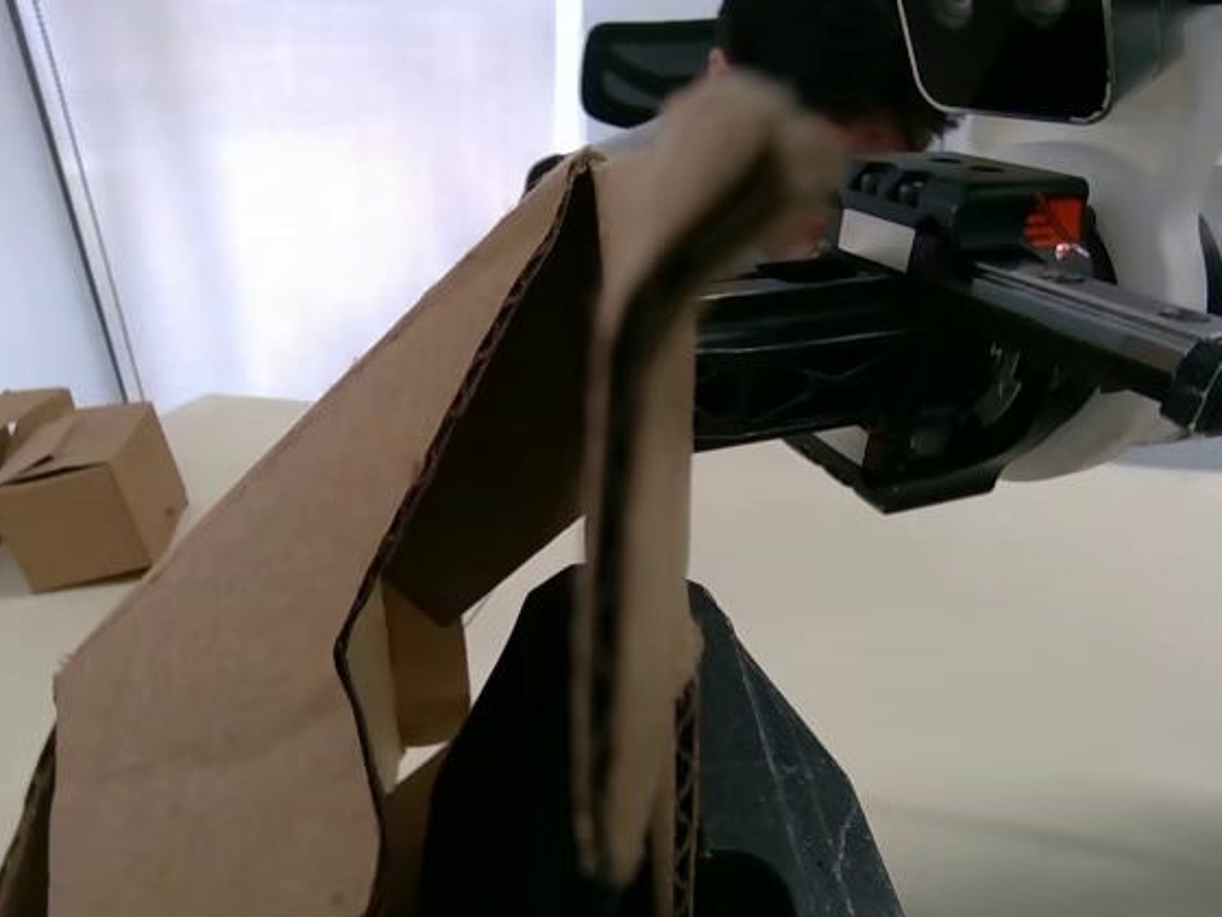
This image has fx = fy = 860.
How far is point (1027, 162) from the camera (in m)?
0.149
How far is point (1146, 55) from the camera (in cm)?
13.0
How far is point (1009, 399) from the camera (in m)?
0.150
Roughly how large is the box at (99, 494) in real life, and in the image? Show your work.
Actual size ≈ 12.2 cm
Edges: (0, 534), (176, 463)
Size in pixels = √((176 - 0)² + (534 - 463)²) = 190 px
